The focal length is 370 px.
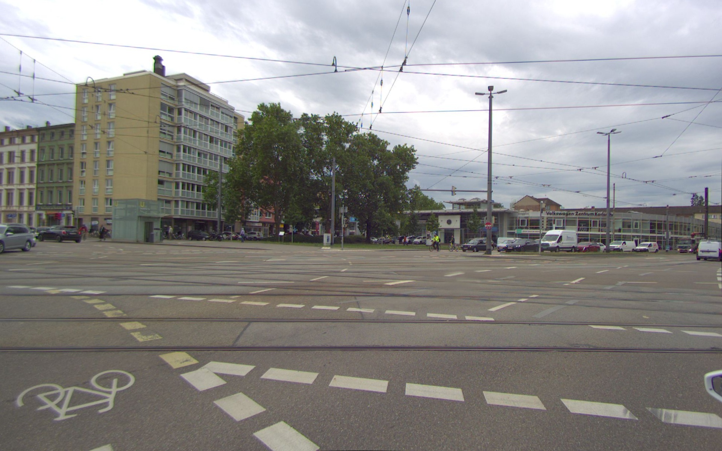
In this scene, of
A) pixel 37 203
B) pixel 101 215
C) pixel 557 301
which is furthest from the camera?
pixel 37 203

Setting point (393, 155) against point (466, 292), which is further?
point (393, 155)

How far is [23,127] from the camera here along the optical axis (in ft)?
201

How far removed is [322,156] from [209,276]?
43.8 meters

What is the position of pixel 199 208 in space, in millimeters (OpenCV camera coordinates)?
(-26528, -3045, 59663)

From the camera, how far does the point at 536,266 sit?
1698 centimetres

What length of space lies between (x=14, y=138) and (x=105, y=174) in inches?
915

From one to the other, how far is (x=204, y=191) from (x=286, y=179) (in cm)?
1150

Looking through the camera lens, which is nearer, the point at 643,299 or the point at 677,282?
the point at 643,299

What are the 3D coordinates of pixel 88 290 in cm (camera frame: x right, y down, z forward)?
(-574, 125, 770)

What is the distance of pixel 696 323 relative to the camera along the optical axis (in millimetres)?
6112

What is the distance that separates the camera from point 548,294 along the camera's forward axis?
8.65 metres

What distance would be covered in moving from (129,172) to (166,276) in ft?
170

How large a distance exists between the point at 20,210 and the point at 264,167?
43.5 meters

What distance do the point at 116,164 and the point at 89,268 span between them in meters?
51.2

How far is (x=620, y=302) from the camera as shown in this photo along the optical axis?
797 centimetres

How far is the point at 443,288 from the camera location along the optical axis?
929 centimetres

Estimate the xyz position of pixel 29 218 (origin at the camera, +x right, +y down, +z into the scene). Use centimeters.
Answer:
(-5516, -146, 6109)

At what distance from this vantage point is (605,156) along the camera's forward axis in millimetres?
45129

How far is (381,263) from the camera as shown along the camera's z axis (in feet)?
54.3

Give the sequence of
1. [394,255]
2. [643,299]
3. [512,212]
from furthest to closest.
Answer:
[512,212]
[394,255]
[643,299]

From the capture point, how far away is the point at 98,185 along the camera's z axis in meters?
55.1

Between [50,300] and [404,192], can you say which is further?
[404,192]
